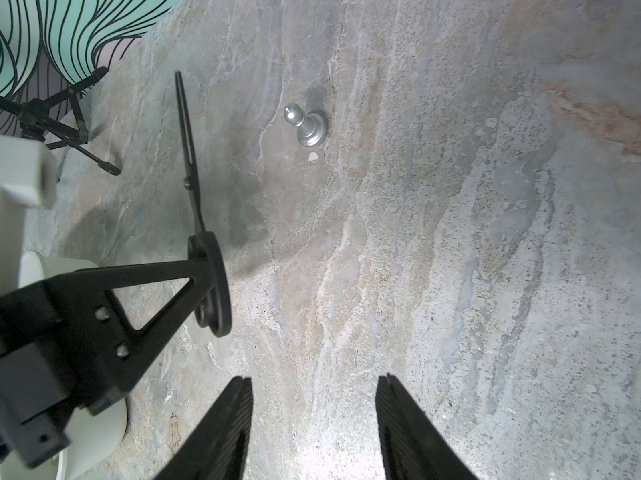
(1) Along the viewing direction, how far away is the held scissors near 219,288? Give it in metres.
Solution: approx. 0.185 metres
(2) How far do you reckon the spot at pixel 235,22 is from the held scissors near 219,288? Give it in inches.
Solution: approx. 9.6 inches
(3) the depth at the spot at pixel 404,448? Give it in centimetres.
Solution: approx. 7.8 centimetres
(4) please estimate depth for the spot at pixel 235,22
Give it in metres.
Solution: approx. 0.260 metres
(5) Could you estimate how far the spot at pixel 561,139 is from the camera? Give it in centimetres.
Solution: approx. 15.9 centimetres
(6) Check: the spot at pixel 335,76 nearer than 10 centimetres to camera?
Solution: no
